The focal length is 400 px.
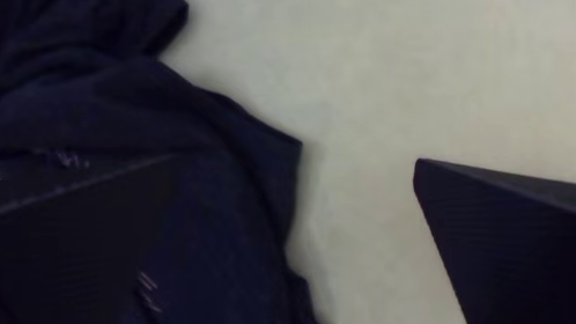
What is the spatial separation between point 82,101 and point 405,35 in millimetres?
176

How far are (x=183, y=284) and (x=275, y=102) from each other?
0.115 metres

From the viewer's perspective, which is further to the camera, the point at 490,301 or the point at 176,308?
the point at 176,308

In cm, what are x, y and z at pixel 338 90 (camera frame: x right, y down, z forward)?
(2.7, -3.8, 21.0)

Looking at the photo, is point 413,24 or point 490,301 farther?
point 413,24

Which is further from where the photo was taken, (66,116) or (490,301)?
(66,116)

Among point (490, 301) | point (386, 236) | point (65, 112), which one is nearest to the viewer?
point (490, 301)

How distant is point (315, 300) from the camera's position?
0.722 ft

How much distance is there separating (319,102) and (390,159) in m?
0.049

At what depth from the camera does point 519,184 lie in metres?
0.067

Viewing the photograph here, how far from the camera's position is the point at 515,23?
0.625ft

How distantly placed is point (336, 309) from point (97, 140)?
0.159 metres

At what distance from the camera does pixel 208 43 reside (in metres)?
0.221

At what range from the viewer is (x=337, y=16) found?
208 mm

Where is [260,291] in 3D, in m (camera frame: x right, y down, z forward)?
(-0.014, 0.066, 0.194)

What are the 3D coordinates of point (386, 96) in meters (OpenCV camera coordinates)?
(0.053, -0.034, 0.206)

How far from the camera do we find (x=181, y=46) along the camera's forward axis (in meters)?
0.224

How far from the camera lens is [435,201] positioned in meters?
0.099

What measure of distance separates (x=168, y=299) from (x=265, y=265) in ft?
0.219

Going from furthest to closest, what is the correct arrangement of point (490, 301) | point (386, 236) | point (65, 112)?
point (386, 236) → point (65, 112) → point (490, 301)

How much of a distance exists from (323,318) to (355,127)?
0.369ft

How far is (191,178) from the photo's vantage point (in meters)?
0.202

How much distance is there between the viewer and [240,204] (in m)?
0.196
